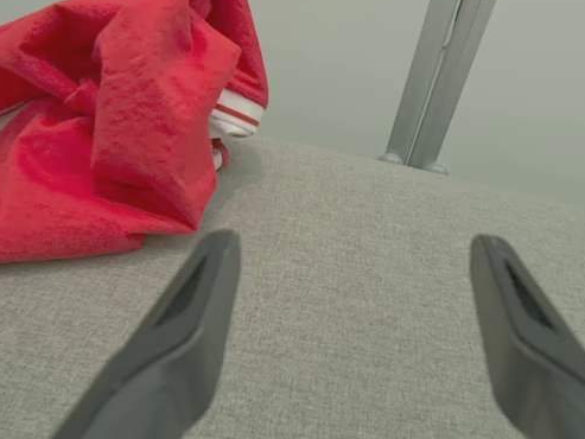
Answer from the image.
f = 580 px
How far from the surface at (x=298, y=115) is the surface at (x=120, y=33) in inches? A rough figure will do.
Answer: 20 in.
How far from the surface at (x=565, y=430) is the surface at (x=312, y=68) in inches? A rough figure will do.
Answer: 28 in.
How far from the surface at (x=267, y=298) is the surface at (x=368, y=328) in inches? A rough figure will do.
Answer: 2 in.
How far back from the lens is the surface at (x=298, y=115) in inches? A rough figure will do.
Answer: 31 in.
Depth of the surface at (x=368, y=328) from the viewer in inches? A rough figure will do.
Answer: 11 in.
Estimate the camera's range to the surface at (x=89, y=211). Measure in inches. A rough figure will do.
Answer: 11 in.
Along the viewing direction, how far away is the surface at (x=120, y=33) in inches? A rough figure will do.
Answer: 11 in.
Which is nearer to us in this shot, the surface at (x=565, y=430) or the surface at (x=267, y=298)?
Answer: The surface at (x=565, y=430).
